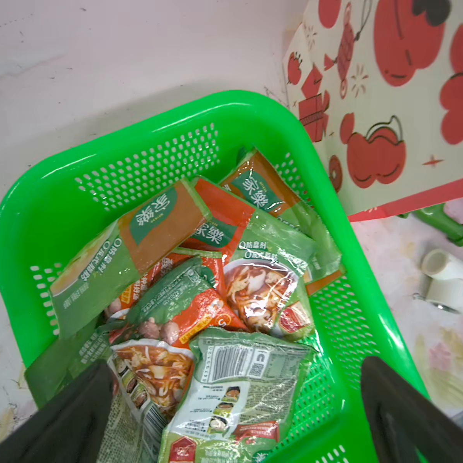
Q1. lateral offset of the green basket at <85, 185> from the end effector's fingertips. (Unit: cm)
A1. left: 13.3

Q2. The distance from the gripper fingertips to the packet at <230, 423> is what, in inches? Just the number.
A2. 7.5

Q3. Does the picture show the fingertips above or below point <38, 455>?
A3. above

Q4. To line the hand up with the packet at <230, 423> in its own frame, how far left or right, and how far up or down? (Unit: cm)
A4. left: 0.6 and down: 17.5

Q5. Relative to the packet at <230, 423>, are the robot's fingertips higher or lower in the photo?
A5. higher

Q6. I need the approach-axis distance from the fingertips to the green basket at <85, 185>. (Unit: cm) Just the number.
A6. 15.7

